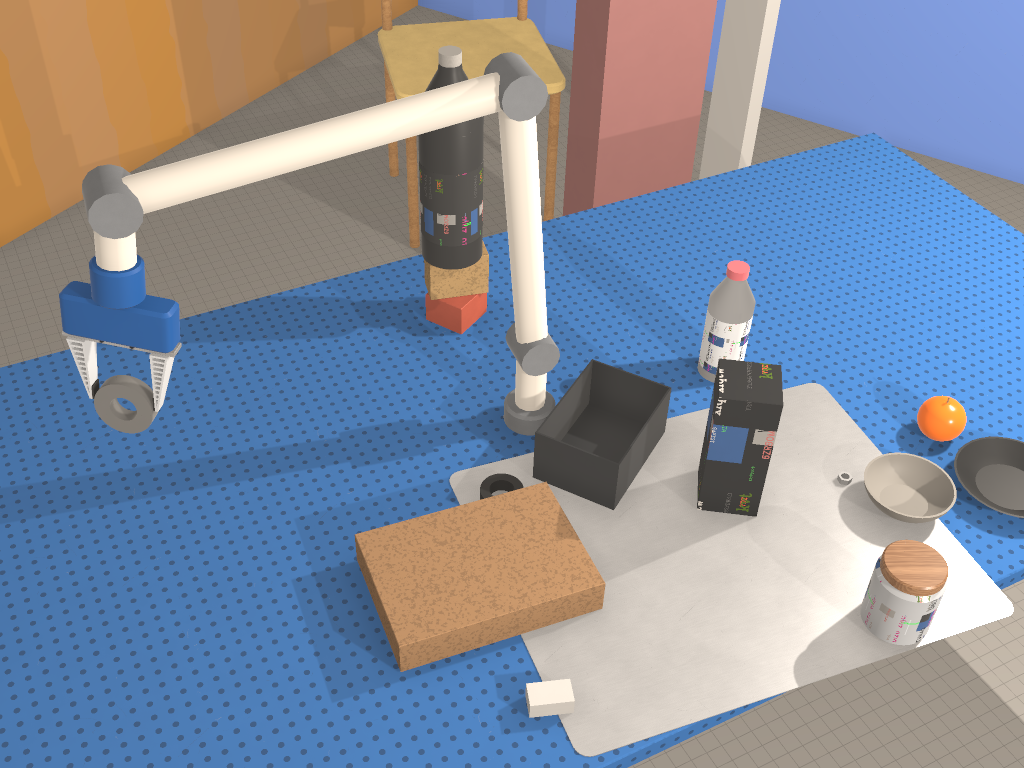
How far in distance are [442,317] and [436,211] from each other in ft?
0.635

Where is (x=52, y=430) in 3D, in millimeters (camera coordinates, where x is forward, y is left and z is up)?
(1562, 615, -62)

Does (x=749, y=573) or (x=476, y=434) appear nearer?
(x=749, y=573)

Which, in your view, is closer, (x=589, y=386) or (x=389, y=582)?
(x=389, y=582)

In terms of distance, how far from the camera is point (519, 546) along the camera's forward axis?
1.366 metres

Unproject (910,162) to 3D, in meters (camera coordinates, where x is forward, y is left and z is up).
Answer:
(2.151, -0.735, 0.409)

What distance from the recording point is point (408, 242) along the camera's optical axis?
127.33 inches

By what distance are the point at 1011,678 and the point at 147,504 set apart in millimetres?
1633

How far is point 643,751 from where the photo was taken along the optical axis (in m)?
1.232

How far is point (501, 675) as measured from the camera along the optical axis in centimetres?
128.9

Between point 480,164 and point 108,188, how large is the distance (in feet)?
1.856

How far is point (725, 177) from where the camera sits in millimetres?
2094

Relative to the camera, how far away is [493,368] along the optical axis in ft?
5.515

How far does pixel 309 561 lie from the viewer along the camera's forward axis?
1.404m

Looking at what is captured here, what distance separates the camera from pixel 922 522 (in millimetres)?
1446

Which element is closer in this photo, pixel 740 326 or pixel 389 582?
pixel 389 582

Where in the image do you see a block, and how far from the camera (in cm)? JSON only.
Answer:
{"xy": [549, 698], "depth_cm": 124.1}

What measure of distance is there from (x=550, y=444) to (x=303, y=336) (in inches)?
18.35
